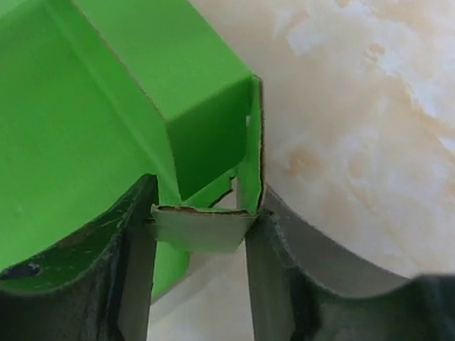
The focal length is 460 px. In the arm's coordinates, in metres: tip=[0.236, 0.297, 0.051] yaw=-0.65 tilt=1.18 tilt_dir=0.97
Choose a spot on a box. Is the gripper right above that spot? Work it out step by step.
Box: pixel (16, 131)
Where the gripper would land: (202, 184)
Gap right in the image ≈ -0.087 m
Gap up in the image ≈ 0.030 m
Image right, in the arm's axes = (cos(yaw), sin(yaw)) = (cos(-0.65), sin(-0.65)) = (0.796, -0.605)
Image up, in the arm's axes = (-sin(yaw), cos(yaw)) = (0.605, 0.796)
Move = gap right × image right + gap up × image up = -0.087 × (0.796, -0.605) + 0.030 × (0.605, 0.796) = (-0.051, 0.077) m
New position = tip + move = (0.236, 0.297) + (-0.051, 0.077) = (0.185, 0.374) m
Distance to move = √((-0.051)² + 0.077²) = 0.092 m
Lined up (within 0.02 m)? 0.092 ≥ 0.02, so no
